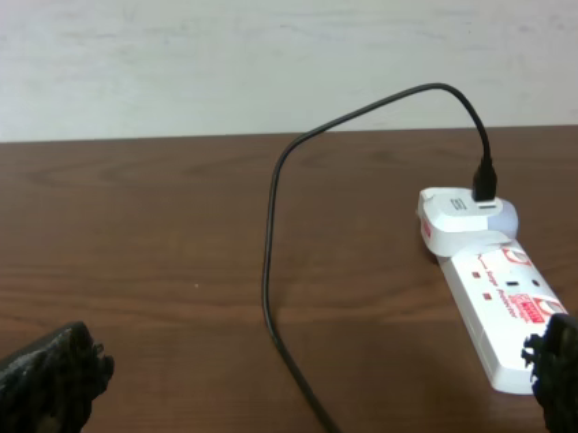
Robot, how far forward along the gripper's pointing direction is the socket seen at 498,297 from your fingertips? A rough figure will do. About 177mm
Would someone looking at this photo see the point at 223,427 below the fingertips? Yes
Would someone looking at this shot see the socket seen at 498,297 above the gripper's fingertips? Yes
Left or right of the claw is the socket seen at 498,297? Right
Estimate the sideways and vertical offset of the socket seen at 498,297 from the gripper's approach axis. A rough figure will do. 128mm right; 115mm down
